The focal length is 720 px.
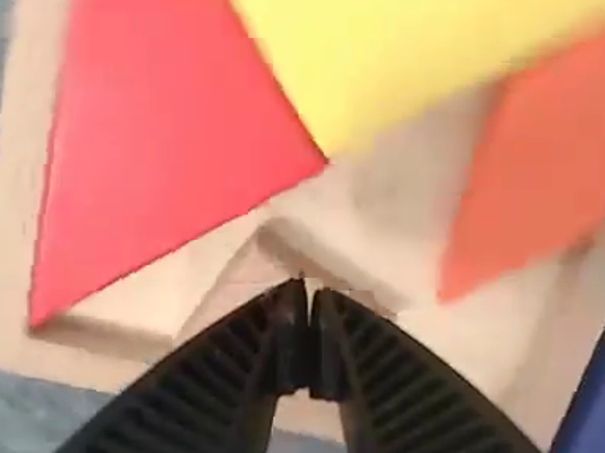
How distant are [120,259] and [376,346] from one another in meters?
0.058

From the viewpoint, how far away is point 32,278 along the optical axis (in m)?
0.147

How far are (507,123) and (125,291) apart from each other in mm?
85

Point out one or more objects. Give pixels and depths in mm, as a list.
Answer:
- red triangle [160,127]: 131 mm

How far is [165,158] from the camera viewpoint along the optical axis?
0.438 feet

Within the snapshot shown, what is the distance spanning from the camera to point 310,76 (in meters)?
0.125

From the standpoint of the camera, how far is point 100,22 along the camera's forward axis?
0.124m

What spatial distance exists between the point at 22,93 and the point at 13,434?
0.280ft

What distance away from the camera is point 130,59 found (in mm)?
126

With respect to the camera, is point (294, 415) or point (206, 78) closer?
point (206, 78)

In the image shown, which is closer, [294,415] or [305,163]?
[305,163]

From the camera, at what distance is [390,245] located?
0.477 feet

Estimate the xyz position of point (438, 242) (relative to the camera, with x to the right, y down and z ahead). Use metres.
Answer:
(0.027, 0.003, 0.144)

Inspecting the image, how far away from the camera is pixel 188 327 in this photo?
15.2 centimetres

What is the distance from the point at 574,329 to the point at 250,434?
0.079 meters

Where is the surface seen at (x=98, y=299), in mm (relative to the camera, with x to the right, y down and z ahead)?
(-43, 15, 155)

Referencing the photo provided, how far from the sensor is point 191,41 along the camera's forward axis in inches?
4.88
